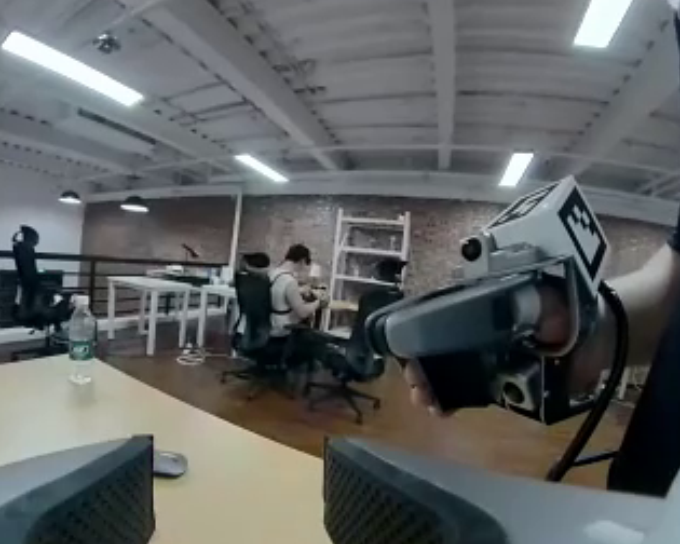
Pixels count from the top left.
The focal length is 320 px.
Find the distance between point (x=115, y=33) and the camera. Answer: about 2.01 m
If I drew a straight line from point (x=307, y=178) to point (x=137, y=309), how long would it be? Answer: about 3.24 m
From this vantage point, how far off is point (x=307, y=178)? Answer: about 5.08 m
How far back is point (x=137, y=309) relative to point (x=147, y=46), as seen by the camera? Answer: about 1.42 m
